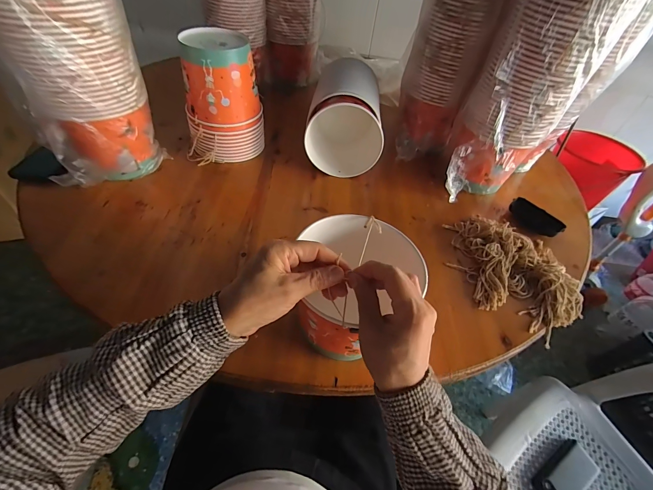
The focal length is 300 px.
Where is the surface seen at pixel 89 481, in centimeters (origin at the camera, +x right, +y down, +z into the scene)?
(-66.6, 66.6, 84.2)

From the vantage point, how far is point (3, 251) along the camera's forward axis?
123.3 cm

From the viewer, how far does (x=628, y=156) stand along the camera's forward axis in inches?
47.47

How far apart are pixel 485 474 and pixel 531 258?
1.320ft

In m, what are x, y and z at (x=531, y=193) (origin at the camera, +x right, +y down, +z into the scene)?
(0.515, -0.129, 0.754)

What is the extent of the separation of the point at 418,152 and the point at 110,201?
2.195 feet

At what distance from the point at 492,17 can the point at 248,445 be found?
886mm

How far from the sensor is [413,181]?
0.712 metres

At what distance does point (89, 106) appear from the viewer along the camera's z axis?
47.0 centimetres

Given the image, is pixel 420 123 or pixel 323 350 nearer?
pixel 323 350

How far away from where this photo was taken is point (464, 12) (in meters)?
0.560

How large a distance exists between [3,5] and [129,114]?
7.12 inches

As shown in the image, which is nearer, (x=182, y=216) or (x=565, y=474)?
(x=182, y=216)

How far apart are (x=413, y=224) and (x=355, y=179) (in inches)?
7.13

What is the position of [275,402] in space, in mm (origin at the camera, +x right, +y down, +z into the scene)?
(-98, 302, 575)

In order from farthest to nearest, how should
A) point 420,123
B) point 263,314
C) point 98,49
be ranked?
point 420,123 → point 98,49 → point 263,314

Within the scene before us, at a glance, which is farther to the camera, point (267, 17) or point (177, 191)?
point (267, 17)

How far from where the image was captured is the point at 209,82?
1.861 ft

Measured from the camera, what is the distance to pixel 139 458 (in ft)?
2.974

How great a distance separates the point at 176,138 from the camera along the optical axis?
2.387ft

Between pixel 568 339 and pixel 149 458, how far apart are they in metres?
1.697

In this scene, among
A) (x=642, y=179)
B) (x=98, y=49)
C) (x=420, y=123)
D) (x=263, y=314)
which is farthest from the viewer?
(x=642, y=179)

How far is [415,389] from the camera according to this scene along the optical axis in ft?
0.817
